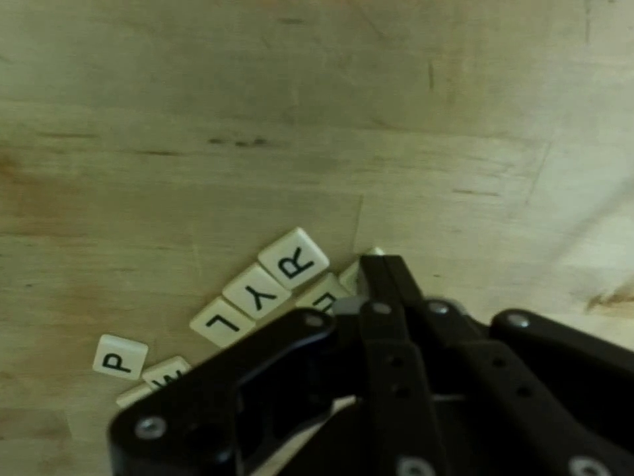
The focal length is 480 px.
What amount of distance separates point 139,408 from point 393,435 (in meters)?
0.047

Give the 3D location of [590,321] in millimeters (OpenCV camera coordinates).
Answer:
(109, 33, 199)

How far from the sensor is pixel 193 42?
0.131m

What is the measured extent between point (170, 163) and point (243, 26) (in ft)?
0.155

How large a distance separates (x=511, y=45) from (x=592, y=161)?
5.0cm

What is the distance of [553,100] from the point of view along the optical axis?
0.485 feet

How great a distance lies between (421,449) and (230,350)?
1.98 inches

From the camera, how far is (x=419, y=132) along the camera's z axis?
15.1cm

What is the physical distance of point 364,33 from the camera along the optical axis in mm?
133

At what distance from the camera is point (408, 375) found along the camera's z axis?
94mm

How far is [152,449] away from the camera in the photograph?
3.14 inches

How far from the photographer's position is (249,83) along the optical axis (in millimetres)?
138

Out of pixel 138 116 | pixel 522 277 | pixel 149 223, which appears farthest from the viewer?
pixel 522 277

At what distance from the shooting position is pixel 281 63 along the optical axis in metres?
0.136

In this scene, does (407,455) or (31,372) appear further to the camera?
(31,372)

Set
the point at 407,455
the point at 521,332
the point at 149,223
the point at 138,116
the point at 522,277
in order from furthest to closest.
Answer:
1. the point at 522,277
2. the point at 149,223
3. the point at 138,116
4. the point at 521,332
5. the point at 407,455

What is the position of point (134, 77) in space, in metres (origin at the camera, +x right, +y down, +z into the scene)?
(-0.052, -0.046, 0.135)

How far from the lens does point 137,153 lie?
0.147 m

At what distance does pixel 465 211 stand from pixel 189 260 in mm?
97

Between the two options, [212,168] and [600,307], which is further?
[600,307]

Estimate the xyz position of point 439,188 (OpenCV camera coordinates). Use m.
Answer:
(0.040, -0.016, 0.162)

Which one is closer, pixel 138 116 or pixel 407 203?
pixel 138 116

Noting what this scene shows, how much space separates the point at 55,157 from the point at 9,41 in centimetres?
3.4
